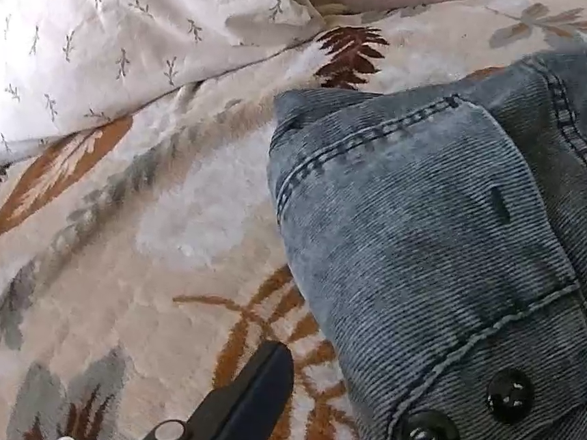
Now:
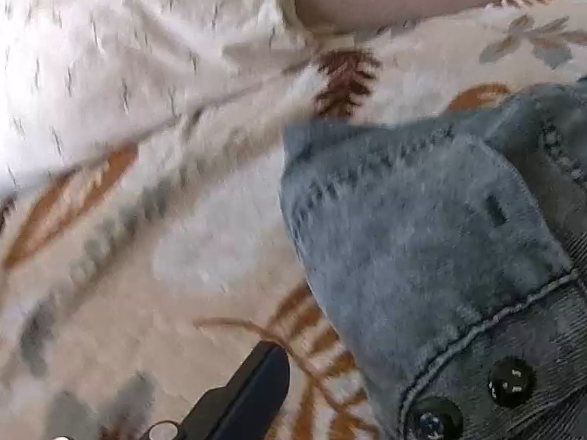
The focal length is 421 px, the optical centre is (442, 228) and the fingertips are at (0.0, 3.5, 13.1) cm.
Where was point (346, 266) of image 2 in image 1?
[329, 251]
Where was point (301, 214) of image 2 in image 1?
[285, 189]
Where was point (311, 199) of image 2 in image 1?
[296, 173]
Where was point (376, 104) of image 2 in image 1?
[380, 81]
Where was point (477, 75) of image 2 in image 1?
[486, 59]
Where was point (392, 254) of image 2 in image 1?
[382, 242]
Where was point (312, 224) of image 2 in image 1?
[296, 201]
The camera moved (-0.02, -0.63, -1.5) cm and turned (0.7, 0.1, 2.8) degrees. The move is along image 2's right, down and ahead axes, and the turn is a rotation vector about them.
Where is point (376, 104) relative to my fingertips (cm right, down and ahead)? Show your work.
In image 1: (380, 81)
Lens distortion: too large to triangulate
Depth ≈ 30.4 cm
Right of the camera ≈ -5.0 cm
Down from the camera ≈ -9.3 cm
From the fingertips = (right, down, depth) − fingertips = (-5.0, -9.3, 30.4) − (0.0, 3.5, 13.1) = (-5.0, -12.8, 17.3) cm
Between the fingers? no
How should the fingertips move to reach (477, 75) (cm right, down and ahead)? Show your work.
In image 1: (486, 59)
Lens distortion: too large to triangulate
Depth ≈ 33.7 cm
Right of the camera ≈ 2.9 cm
Down from the camera ≈ -12.8 cm
From the fingertips = (right, down, depth) − fingertips = (2.9, -12.8, 33.7) − (0.0, 3.5, 13.1) = (2.9, -16.3, 20.6) cm
Between the fingers? no
